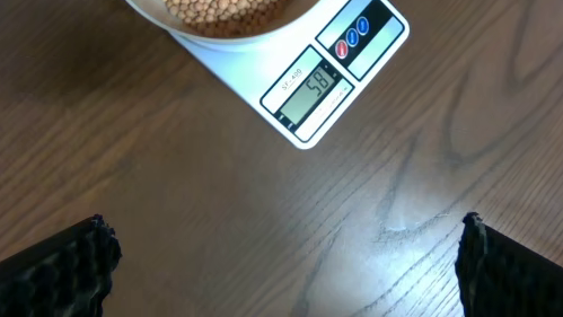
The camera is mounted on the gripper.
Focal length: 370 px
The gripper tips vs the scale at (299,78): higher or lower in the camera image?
lower
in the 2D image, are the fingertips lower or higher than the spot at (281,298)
higher
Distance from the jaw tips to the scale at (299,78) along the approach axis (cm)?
22.5
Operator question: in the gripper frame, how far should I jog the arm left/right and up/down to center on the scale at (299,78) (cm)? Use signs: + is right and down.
[+0.8, +3.8]
